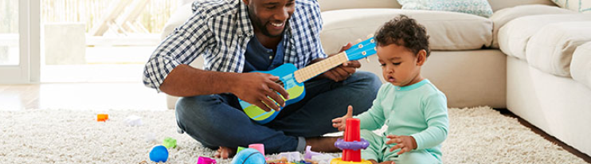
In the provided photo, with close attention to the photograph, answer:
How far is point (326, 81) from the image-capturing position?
2439 mm

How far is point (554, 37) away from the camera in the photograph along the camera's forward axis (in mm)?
2721

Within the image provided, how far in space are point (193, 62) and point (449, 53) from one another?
3.24ft

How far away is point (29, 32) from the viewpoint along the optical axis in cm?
459

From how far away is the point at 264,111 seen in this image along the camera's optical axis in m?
2.23

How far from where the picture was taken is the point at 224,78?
207cm

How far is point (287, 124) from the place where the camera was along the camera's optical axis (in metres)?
2.42

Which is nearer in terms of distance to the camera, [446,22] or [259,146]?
[259,146]

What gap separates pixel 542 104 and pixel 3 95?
2.39m

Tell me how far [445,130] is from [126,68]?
138 inches

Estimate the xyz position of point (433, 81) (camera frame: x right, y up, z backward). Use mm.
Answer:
(521, 2, -3463)

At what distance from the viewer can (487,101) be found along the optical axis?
3.48 m

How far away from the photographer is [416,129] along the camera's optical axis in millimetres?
2075

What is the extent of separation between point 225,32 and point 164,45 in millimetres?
166

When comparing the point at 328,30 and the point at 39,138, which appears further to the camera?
the point at 328,30

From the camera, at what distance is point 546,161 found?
7.81 feet

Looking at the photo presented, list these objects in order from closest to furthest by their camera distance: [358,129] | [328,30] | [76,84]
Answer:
[358,129], [328,30], [76,84]

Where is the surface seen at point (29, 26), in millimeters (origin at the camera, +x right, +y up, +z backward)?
(-1395, 290, -4585)

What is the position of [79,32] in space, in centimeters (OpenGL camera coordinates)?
(-127, 29, -516)

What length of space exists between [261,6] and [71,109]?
156 centimetres

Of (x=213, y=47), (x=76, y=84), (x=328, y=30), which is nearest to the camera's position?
(x=213, y=47)

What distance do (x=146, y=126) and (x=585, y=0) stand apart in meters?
1.90

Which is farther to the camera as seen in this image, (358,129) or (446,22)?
(446,22)
